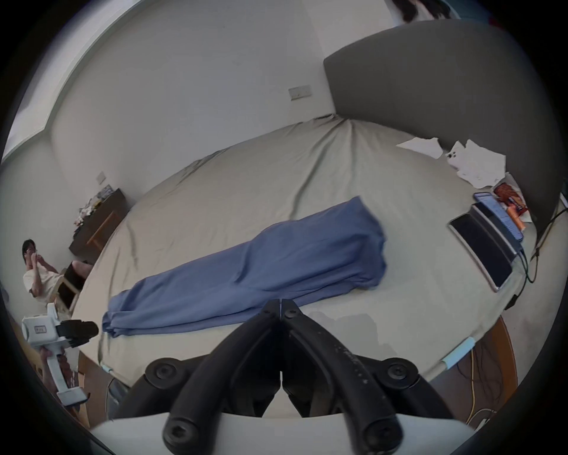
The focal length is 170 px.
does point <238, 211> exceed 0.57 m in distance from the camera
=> no
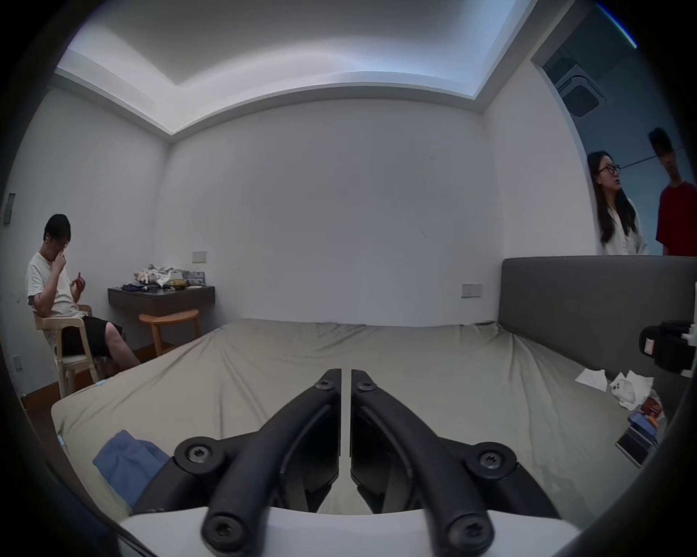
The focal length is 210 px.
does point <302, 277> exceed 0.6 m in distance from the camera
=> yes
